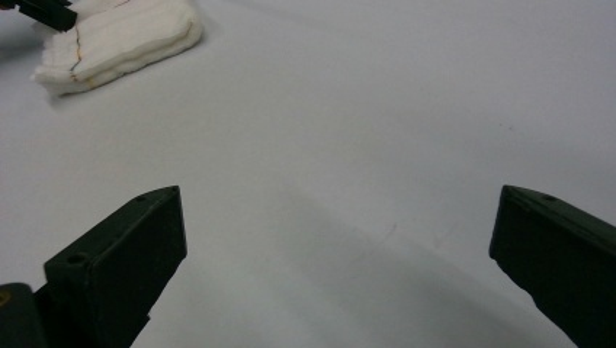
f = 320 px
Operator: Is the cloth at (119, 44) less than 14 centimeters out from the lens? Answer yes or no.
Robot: No.
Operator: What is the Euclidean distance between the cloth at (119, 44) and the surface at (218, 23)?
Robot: Approx. 8.2 centimeters.
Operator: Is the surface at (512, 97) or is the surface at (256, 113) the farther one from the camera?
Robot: The surface at (256, 113).
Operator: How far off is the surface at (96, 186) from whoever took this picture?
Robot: Approx. 19.0 centimeters.
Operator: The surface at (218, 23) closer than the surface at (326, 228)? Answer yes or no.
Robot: No.
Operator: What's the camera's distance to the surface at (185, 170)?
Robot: Approx. 18.3 centimeters.
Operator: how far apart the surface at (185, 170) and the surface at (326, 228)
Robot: Approx. 9.2 centimeters.
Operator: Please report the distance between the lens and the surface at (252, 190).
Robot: Approx. 16.5 centimeters.
